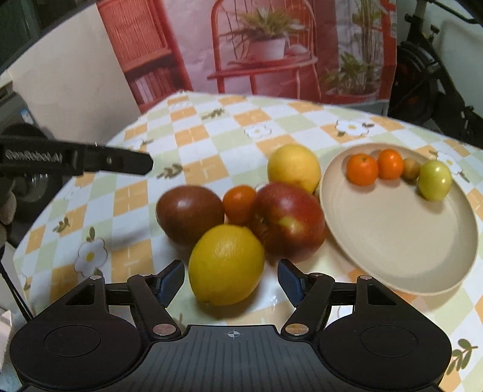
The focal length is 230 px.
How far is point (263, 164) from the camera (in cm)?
28.4
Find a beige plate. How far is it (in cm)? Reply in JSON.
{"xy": [418, 245], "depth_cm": 16.3}
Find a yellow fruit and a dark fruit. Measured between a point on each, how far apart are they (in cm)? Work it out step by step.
Yellow fruit: at (227, 261), depth ≈ 14.6 cm
Dark fruit: at (188, 210), depth ≈ 18.2 cm
Offset across the image ≈ 4.7 cm
Depth offset = 18.2 - 14.6 = 3.6 cm
Total distance = sqrt(offset across the image^2 + depth offset^2) = sqrt(4.7^2 + 3.6^2) = 5.9 cm
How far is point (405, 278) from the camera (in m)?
0.149
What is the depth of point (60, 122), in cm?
87.9
